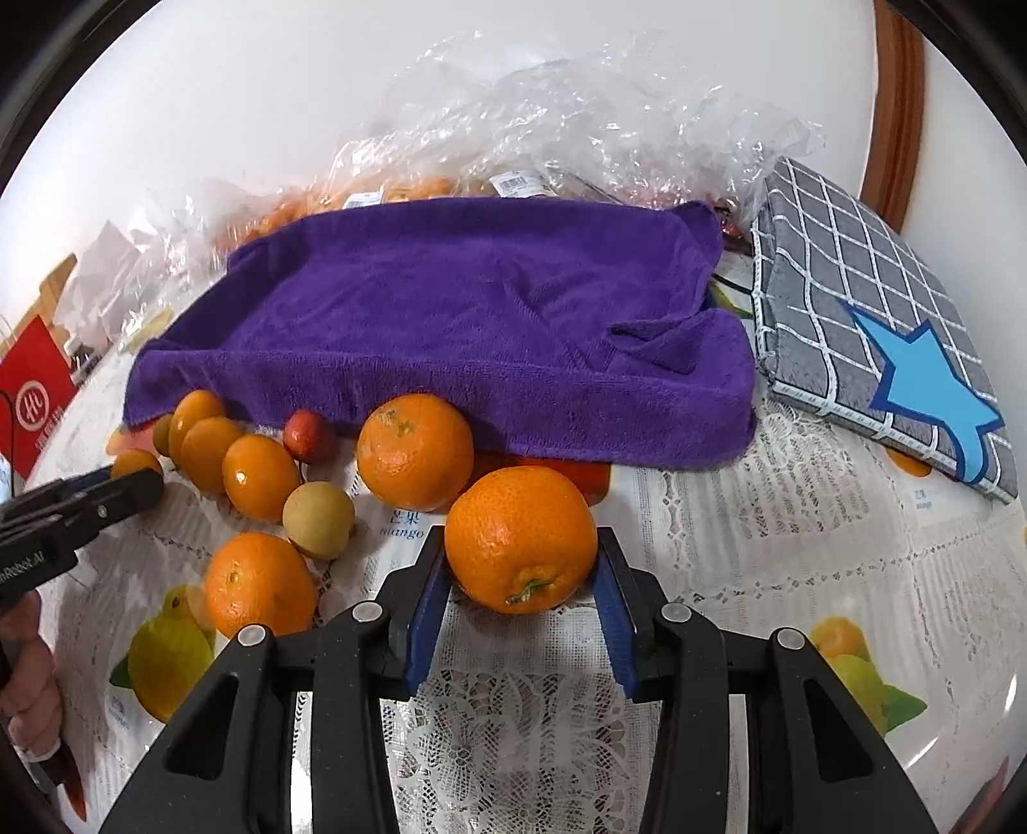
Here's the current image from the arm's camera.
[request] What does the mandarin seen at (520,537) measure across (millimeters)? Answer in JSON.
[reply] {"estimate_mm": 40}
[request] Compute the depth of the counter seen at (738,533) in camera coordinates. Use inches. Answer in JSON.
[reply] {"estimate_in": 5}
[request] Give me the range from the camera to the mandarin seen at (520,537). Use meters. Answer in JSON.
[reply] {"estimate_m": 0.09}
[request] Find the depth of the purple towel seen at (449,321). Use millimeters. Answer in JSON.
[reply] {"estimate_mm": 209}
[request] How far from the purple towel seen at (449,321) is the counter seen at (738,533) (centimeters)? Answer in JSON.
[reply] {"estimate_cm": 18}
